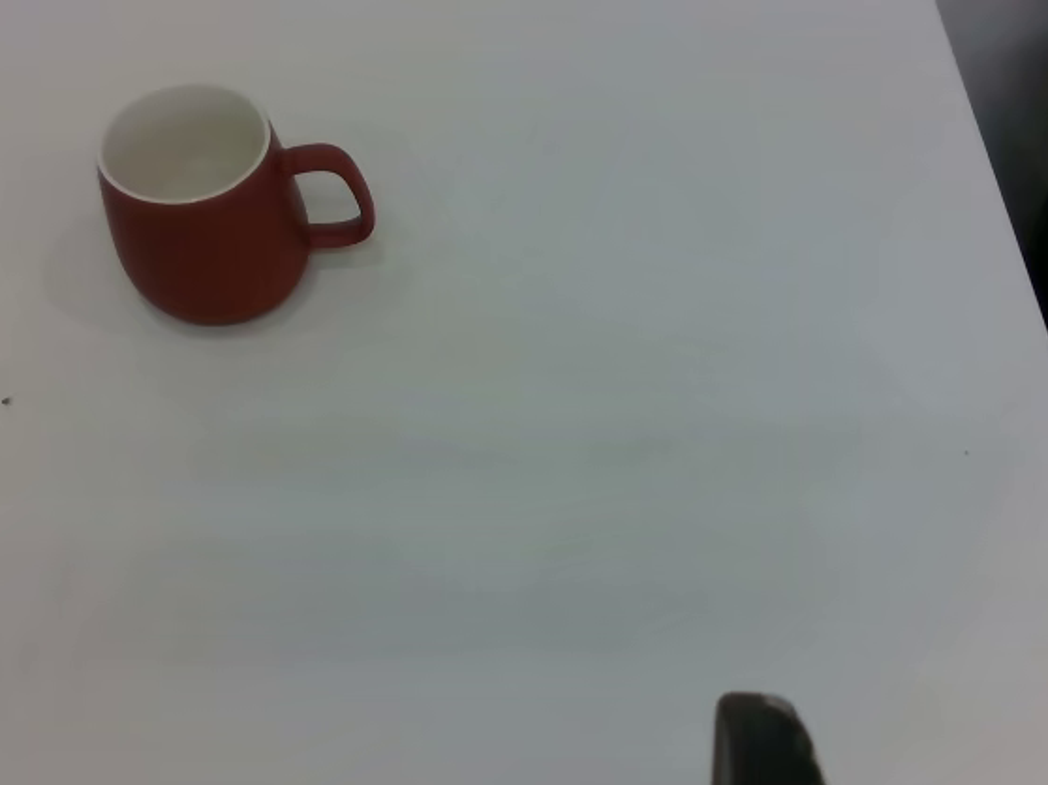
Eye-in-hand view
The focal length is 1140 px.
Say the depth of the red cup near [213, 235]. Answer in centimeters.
Around 49.7 centimeters.
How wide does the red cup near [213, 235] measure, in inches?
Around 3.6 inches across.
